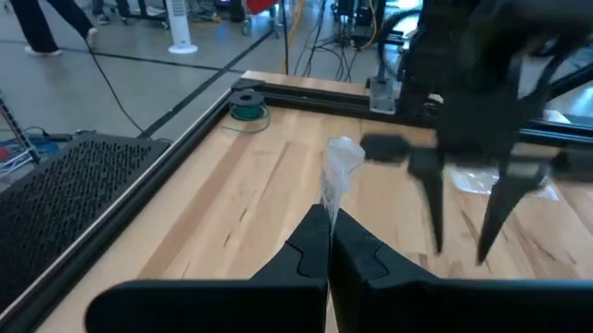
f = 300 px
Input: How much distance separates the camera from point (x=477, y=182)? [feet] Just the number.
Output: 1.5
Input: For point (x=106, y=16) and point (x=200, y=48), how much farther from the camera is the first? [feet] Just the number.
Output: 2.3
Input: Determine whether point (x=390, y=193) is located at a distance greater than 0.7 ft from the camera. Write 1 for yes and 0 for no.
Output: 1
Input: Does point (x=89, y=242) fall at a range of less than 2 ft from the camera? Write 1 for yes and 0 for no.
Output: 1
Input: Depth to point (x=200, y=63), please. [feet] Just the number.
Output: 10.1
